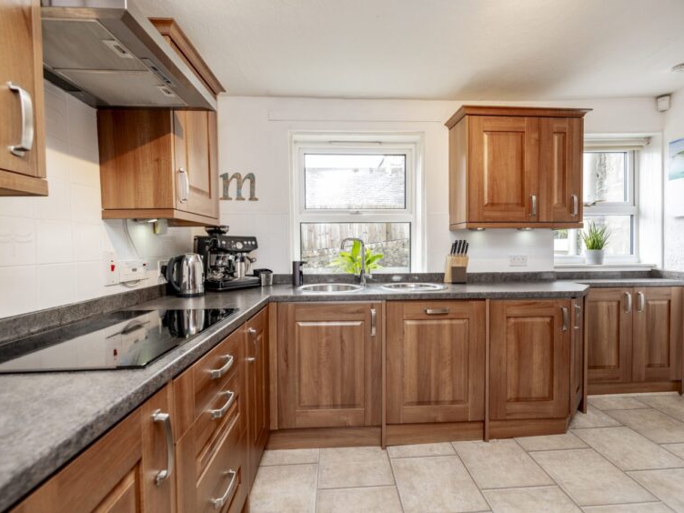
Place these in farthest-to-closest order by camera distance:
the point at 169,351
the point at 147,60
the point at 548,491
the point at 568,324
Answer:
the point at 568,324 > the point at 548,491 > the point at 147,60 > the point at 169,351

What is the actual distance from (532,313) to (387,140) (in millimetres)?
1653

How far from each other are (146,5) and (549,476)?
2.99 m

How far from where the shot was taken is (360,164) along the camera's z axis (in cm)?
280

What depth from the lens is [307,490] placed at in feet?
5.51

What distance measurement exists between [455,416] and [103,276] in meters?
1.97

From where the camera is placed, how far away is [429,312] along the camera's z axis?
2.01 m

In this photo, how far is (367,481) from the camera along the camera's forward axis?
5.70ft

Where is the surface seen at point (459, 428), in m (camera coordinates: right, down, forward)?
(0.71, 1.04, 2.07)

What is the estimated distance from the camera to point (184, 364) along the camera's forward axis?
89 centimetres

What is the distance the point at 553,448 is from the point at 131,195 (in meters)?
2.57

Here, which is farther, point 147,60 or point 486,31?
point 486,31

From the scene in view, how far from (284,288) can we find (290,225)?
55cm

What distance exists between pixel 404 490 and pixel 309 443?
24.8 inches

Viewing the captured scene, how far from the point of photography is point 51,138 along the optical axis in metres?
1.30

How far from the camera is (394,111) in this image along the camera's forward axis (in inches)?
104

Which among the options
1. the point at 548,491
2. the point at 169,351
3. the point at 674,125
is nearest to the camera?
the point at 169,351

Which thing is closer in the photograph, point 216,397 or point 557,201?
point 216,397

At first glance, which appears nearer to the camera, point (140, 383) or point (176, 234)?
point (140, 383)

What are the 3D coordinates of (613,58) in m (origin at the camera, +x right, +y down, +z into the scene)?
(1.68, -1.22, 2.10)

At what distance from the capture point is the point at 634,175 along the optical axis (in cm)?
288

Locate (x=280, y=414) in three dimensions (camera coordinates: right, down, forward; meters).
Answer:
(-0.35, 0.91, 2.01)

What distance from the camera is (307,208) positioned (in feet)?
9.14
